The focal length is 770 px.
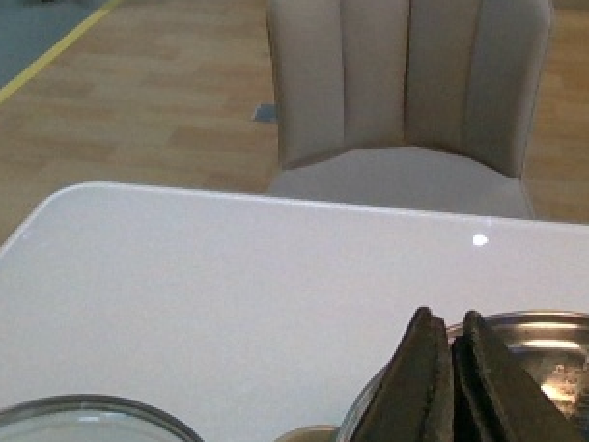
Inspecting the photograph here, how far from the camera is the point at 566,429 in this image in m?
0.077

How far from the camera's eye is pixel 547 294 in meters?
0.668

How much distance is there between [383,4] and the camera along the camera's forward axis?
53.18 inches

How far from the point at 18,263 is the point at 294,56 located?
2.394 feet

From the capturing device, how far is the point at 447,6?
131.8 cm

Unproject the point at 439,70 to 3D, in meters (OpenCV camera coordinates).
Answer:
(0.265, -0.276, 1.380)

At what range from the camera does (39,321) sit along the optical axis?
66.7cm

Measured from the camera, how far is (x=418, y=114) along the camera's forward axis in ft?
4.753

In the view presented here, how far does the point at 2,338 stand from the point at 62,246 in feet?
0.408

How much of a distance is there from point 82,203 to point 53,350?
8.24 inches

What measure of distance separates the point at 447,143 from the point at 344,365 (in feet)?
2.993

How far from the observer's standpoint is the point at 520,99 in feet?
4.169

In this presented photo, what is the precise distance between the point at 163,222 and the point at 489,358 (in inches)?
27.84

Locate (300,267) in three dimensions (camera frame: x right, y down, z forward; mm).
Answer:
(7, 41, 714)

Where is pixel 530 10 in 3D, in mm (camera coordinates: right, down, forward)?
(380, -340, 1196)

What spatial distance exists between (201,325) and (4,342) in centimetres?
15.4

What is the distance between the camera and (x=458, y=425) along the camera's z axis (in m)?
0.088

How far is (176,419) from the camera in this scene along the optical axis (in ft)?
1.795
